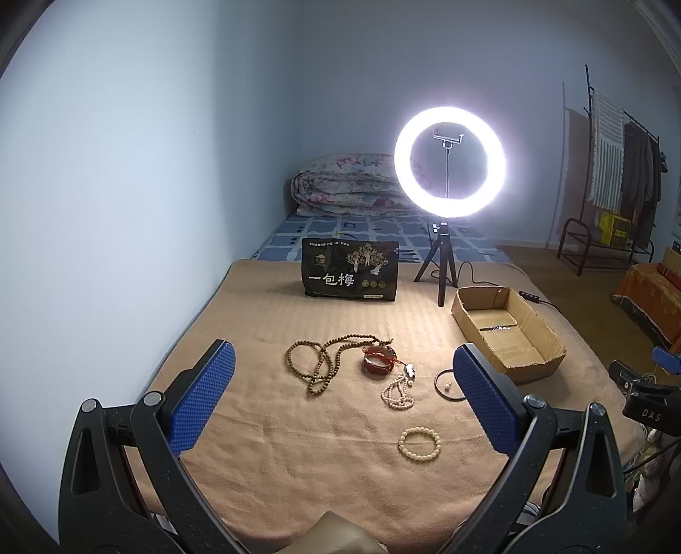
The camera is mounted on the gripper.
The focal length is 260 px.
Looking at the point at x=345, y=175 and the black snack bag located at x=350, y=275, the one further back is the point at x=345, y=175.
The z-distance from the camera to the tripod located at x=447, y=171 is 539 millimeters.
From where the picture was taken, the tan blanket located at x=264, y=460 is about 277 millimeters away.
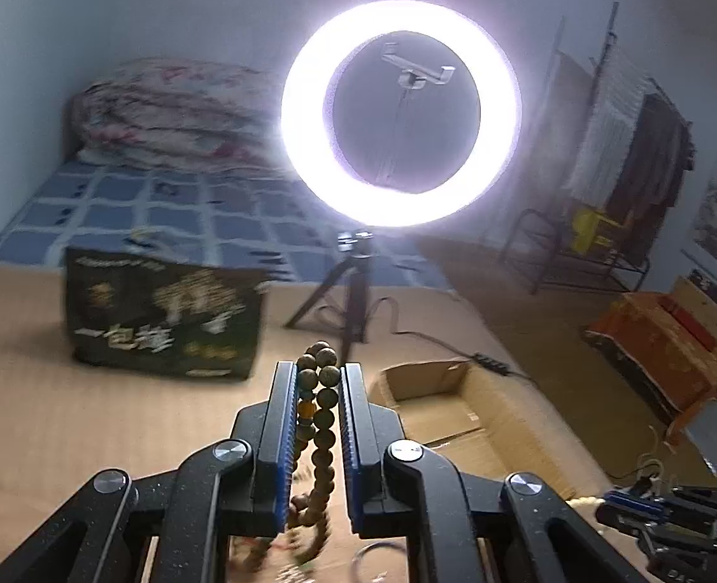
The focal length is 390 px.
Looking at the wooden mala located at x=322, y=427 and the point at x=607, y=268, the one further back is the point at x=607, y=268.
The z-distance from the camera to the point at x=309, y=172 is 402 millimeters.
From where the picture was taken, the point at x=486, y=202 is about 2195 millimeters away.
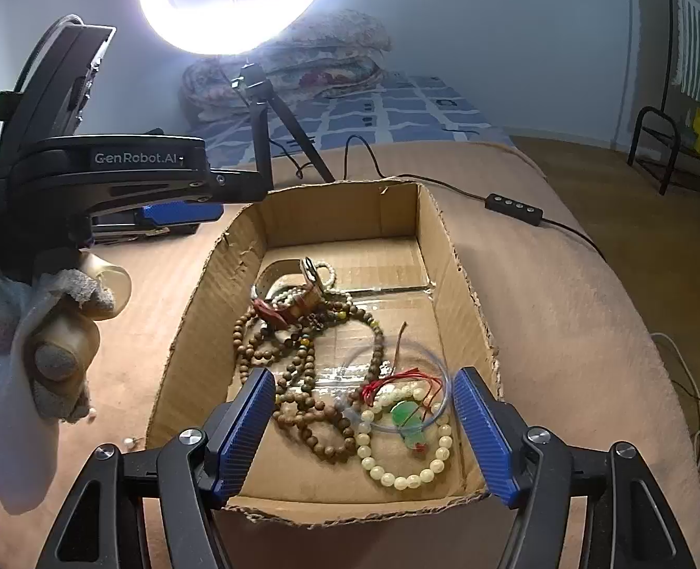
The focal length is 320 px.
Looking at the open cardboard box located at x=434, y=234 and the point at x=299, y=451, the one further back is the open cardboard box located at x=434, y=234.
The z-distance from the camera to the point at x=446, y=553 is 122 millimeters.
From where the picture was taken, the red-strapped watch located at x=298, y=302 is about 226 millimeters away.
